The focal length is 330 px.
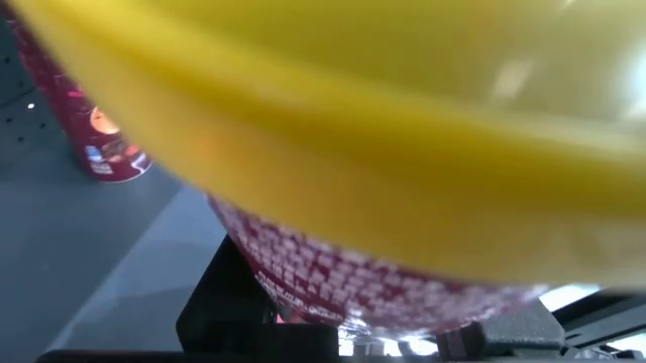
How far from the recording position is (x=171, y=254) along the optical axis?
29.7 cm

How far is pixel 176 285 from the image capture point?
279 millimetres

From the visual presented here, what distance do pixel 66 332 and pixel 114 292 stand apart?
38 mm

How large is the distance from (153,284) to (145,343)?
0.047 m

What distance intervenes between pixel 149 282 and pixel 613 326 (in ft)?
1.352

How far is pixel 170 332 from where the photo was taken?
25.4cm

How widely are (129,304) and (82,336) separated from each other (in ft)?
0.115

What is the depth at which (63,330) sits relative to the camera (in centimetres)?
24.0

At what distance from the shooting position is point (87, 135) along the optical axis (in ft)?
0.935

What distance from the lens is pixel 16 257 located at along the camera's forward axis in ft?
0.878

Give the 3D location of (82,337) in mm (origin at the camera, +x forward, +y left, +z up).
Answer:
(240, 174, -111)

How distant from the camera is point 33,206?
0.300 m

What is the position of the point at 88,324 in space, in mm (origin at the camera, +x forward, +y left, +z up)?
(246, 174, -104)

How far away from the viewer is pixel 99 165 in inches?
12.27

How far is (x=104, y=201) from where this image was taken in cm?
31.9

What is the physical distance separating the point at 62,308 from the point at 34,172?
15.4 centimetres

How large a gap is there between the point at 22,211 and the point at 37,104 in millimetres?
113

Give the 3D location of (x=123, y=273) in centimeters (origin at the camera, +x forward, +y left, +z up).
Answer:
(27.7, 16.6, -7.4)
